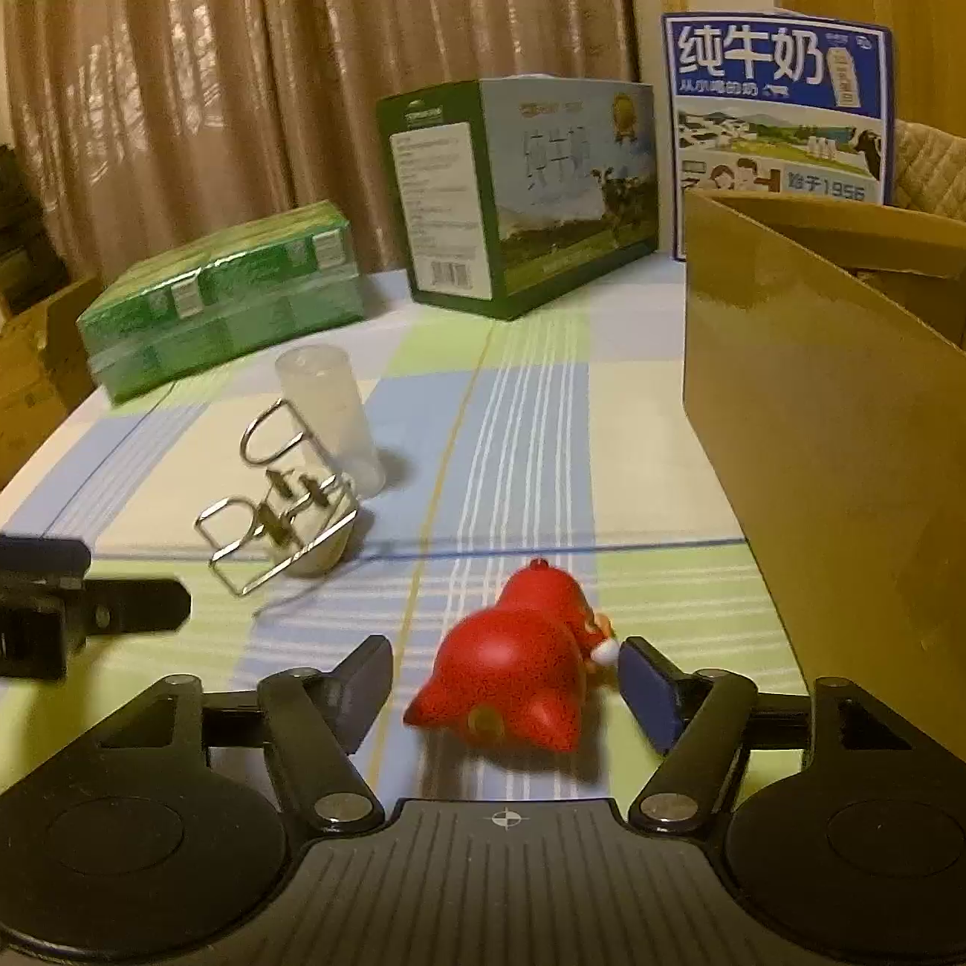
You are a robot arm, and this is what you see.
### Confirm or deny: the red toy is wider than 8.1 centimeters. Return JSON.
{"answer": false}

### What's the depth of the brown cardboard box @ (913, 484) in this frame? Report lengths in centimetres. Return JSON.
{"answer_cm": 9.9}

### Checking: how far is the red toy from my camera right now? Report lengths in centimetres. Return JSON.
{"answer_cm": 11.9}

